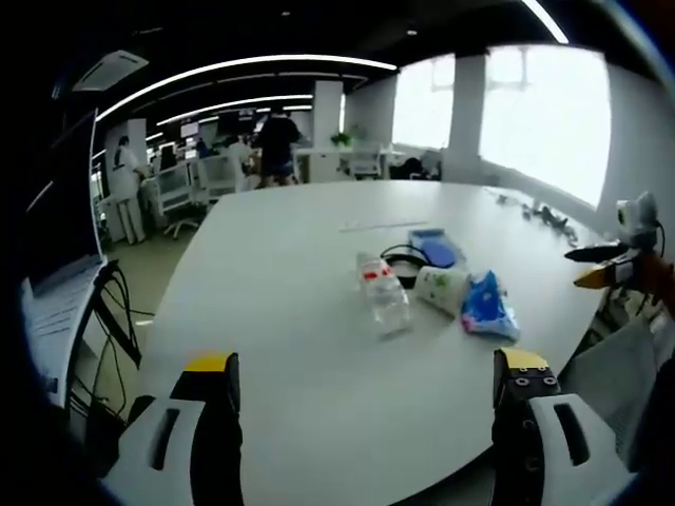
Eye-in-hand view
If something moved straight from the lens to each object at the same pace, which trip, to the thin white strip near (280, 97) or the white paper cup, would be quicker?
Options: the white paper cup | the thin white strip
the white paper cup
In the camera image, which way does the gripper travel when it goes straight from the thin white strip over to the white paper cup: right or left?
Options: left | right
right
If the photo were flipped horizontally, which side would the white paper cup be on, right or left?
Options: left | right
left
Is a rightward move in the image the correct choice for getting from the bottle near (385, 295) to the thin white strip?
Options: no | yes
no
Counting pixel rows from the top of the image, which of the bottle near (385, 295) or the thin white strip has the higher row index?
Options: the bottle | the thin white strip
the bottle
Suppose you skip the thin white strip except when it is farther from the camera than the white paper cup. Do you skip the thin white strip?
Options: no | yes
no
